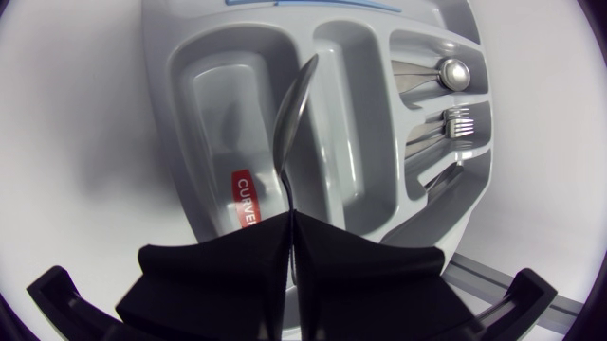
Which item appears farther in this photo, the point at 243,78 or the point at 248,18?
the point at 243,78

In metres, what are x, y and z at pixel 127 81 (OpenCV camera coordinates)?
(-0.094, -0.044, 0.088)

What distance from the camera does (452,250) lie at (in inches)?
12.99

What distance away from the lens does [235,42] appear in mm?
91

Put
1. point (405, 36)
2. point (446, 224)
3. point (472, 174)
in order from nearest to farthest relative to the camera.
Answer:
point (405, 36) → point (446, 224) → point (472, 174)

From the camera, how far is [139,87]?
92 millimetres

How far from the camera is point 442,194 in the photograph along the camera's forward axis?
0.23 m

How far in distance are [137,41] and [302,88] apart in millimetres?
102

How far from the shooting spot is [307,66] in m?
0.09

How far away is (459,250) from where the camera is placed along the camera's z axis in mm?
385

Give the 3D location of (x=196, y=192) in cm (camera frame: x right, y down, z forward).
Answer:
(-4.4, 1.5, 8.9)

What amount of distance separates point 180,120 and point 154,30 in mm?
44

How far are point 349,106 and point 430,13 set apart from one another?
8.92 inches

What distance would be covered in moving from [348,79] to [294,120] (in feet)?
0.21

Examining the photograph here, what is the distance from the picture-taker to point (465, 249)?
0.38m

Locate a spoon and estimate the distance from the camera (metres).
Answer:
(295, 104), 0.087 metres

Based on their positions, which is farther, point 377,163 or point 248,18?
point 377,163

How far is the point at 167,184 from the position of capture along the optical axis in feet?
0.35
